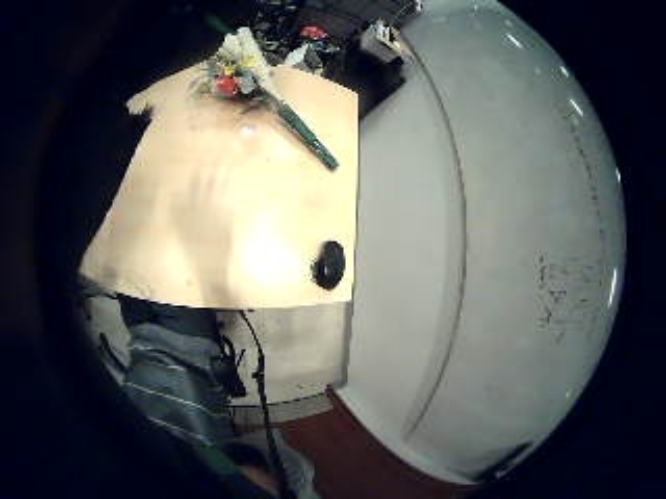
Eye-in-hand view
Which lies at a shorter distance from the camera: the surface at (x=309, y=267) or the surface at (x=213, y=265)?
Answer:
the surface at (x=213, y=265)
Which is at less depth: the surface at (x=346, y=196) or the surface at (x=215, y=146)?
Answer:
the surface at (x=215, y=146)
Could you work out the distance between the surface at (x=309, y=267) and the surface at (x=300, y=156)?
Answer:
21.1 centimetres
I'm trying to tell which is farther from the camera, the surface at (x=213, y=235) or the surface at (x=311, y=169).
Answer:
the surface at (x=311, y=169)
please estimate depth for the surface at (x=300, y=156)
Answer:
29.1 centimetres
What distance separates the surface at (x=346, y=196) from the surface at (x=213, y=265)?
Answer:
28.0 centimetres
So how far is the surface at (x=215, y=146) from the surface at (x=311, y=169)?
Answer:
18.1 centimetres
